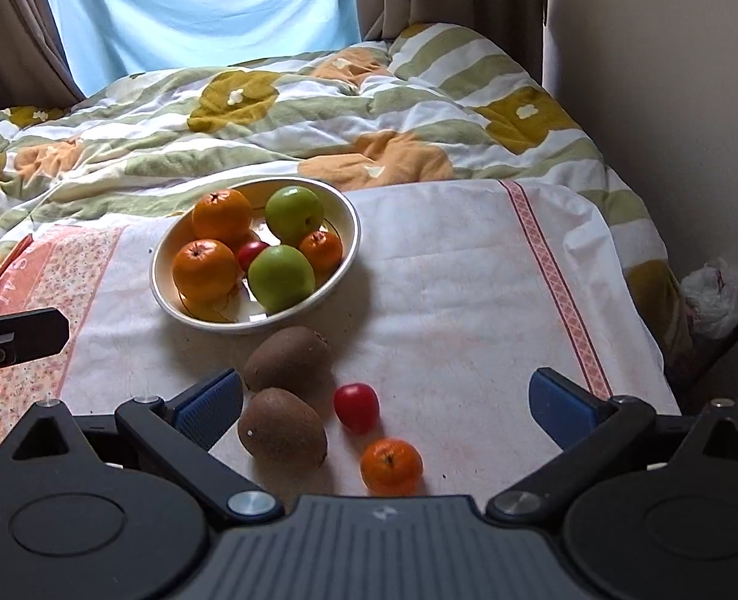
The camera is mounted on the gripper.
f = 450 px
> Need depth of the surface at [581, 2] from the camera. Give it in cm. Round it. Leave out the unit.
96
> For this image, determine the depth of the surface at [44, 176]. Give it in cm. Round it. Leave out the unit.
94
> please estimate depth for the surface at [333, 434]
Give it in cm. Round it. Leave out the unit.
31
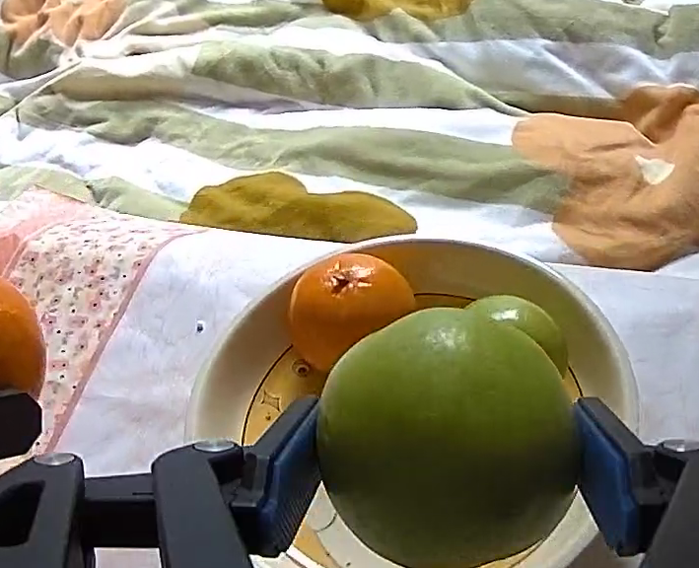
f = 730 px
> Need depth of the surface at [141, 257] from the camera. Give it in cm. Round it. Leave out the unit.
46
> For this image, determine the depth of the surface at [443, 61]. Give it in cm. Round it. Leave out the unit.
83
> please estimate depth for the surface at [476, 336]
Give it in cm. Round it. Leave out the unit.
12
